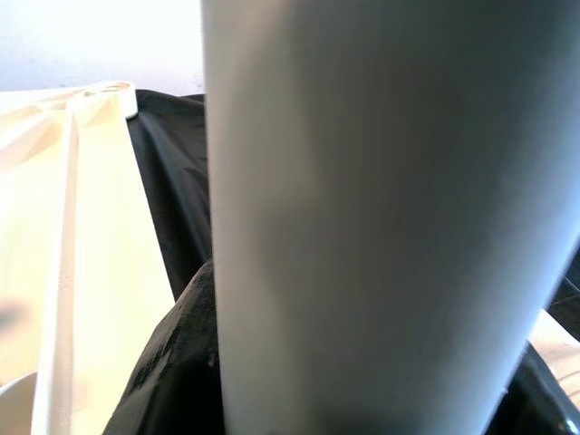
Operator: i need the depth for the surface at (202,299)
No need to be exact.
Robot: 68 millimetres.
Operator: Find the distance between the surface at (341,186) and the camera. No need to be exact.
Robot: 47 millimetres.
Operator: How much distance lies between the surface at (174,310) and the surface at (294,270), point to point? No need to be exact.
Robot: 29 millimetres.
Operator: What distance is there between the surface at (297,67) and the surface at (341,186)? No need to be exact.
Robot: 16 millimetres.
